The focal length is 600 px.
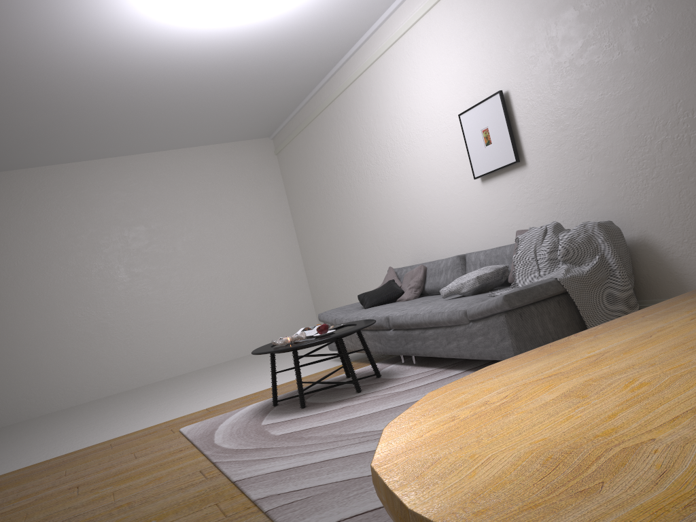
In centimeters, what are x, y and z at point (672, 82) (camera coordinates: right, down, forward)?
(174, -104, 348)

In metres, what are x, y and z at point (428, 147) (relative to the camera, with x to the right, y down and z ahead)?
(0.54, -1.10, 5.79)

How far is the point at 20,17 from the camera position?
14.3 feet

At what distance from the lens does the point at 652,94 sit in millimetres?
3610

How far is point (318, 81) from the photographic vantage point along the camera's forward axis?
7.41 meters

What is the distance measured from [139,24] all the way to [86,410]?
15.0 ft

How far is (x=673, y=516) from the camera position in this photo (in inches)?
7.1

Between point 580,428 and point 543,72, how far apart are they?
14.6 feet

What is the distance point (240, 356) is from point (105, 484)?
5.55 m

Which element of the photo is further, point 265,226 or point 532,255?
point 265,226

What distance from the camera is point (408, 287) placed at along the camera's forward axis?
5.57 m

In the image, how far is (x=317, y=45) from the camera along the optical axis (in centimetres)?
628

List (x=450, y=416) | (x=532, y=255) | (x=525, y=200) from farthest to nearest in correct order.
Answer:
(x=525, y=200) > (x=532, y=255) > (x=450, y=416)

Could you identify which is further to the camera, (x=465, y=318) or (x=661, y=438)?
(x=465, y=318)

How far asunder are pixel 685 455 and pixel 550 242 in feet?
12.6

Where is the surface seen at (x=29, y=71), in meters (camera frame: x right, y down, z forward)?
(-2.99, -1.66, 5.26)

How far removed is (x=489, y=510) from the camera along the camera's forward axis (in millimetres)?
214

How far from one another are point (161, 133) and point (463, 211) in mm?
4528

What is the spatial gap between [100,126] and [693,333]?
7.70m

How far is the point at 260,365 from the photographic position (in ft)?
24.0

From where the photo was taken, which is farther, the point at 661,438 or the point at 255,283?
the point at 255,283

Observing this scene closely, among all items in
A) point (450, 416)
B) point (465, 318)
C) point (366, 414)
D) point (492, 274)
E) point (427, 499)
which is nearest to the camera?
point (427, 499)

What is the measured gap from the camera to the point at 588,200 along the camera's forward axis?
13.8ft
